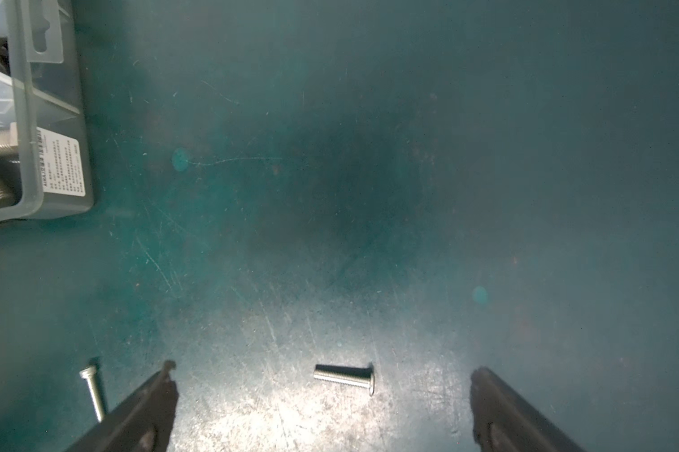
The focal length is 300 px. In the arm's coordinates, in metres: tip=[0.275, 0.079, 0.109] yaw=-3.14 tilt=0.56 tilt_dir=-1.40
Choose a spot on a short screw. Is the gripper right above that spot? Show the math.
Short screw: at (344, 376)
Where the gripper would land: (334, 312)
Gap right in the image ≈ 0.006 m
Gap up in the image ≈ -0.036 m
Image right, in the arm's axes = (cos(yaw), sin(yaw)) = (cos(-3.14), sin(-3.14)) = (-1.000, -0.002)
Image up, in the arm's axes = (-sin(yaw), cos(yaw)) = (0.002, -1.000)
Move = gap right × image right + gap up × image up = 0.006 × (-1.000, -0.002) + (-0.036) × (0.002, -1.000) = (-0.006, 0.036) m
Target = tip + move = (0.275, 0.079) + (-0.006, 0.036) = (0.269, 0.115) m
Length of the move = √((-0.006)² + 0.036²) = 0.036 m
Lined up (within 0.02 m)? 0.036 ≥ 0.02, so no
